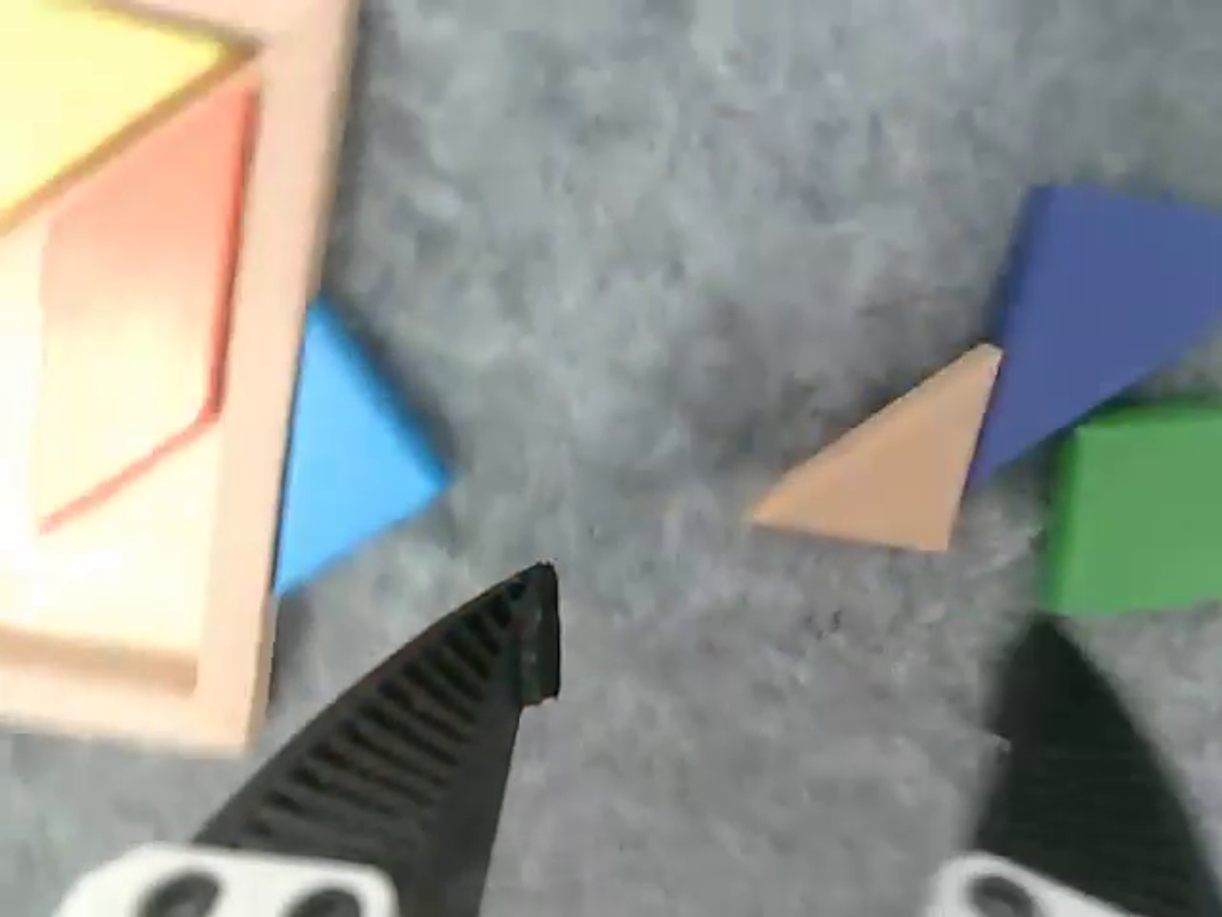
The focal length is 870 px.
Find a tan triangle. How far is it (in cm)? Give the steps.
Position in the image: (888, 470)
Opposite edges: (865, 419), (947, 543)
Size in pixels = √((947 − 865)² + (543 − 419)²) = 149 px
Physical size ≈ 2.6 cm
Depth = focal length × physical size / size in pixels = 870 × 2.6 / 149 = 15.2 cm
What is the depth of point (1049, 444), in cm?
15.0
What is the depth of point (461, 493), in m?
0.150
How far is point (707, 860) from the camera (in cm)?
17.7
